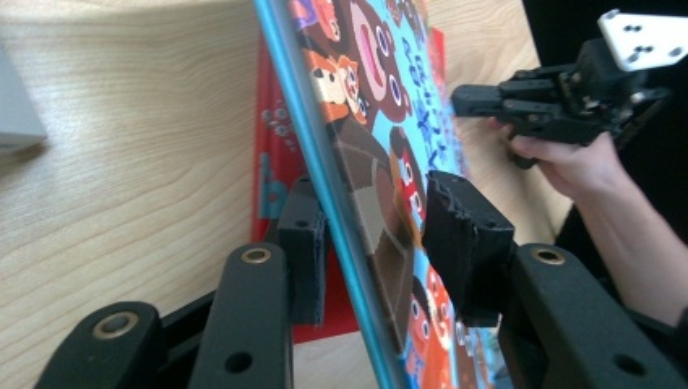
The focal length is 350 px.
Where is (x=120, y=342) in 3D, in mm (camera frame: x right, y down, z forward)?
(-34, 22, 53)

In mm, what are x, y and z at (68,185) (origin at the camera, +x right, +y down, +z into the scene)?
(-118, -4, 150)

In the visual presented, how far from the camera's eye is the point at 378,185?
101mm

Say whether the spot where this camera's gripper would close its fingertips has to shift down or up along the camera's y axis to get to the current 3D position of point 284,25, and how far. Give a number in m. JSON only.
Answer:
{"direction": "up", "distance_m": 0.042}

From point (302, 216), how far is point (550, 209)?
1.531 feet

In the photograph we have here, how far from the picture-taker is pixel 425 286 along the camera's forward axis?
0.406 feet

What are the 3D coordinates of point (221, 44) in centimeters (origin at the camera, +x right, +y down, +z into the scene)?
(-6.9, -8.5, 19.9)

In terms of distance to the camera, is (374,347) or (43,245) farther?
(43,245)

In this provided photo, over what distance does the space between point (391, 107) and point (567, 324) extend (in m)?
0.110

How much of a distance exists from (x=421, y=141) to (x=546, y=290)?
12.9 cm

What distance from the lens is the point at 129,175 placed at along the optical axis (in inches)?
6.45

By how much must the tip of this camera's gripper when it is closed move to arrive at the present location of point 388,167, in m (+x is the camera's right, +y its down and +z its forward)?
(0.005, -0.011, 0.006)

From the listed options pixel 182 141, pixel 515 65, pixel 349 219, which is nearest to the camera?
pixel 349 219

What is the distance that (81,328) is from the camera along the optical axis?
0.055 m

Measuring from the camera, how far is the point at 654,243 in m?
0.346

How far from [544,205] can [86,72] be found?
475 mm

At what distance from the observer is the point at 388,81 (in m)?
0.157

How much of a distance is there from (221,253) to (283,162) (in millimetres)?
60

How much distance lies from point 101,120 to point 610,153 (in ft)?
1.328

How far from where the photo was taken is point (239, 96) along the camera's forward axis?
0.203 meters

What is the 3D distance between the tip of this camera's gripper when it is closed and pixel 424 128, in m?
0.099

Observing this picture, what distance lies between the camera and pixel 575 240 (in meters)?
0.452

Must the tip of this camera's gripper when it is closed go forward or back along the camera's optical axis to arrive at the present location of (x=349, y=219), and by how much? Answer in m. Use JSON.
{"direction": "back", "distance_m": 0.026}

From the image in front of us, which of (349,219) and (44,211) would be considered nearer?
(349,219)

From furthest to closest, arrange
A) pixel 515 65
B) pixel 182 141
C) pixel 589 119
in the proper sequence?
pixel 515 65, pixel 589 119, pixel 182 141

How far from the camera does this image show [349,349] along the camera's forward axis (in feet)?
0.764
